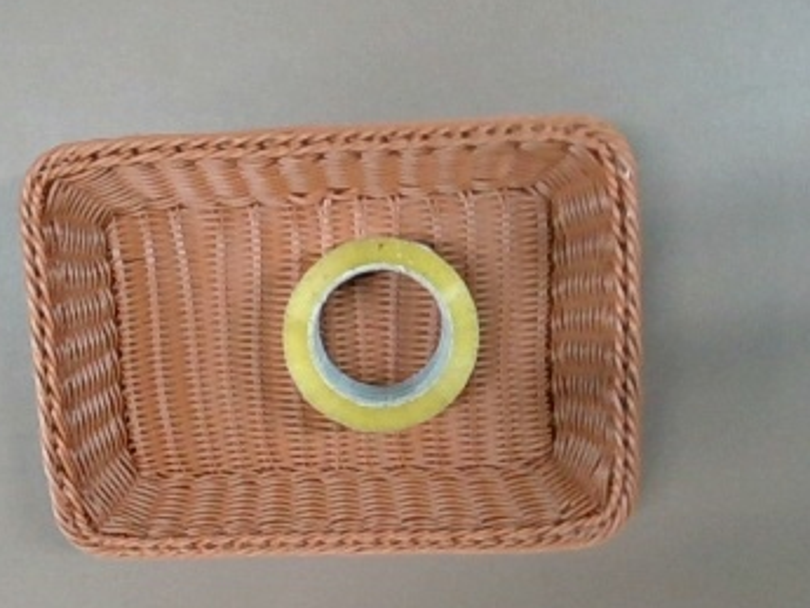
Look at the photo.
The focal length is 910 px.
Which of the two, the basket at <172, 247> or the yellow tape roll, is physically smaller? yellow tape roll
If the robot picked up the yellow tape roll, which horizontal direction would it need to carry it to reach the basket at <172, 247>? left
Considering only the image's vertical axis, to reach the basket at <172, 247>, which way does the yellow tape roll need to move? up
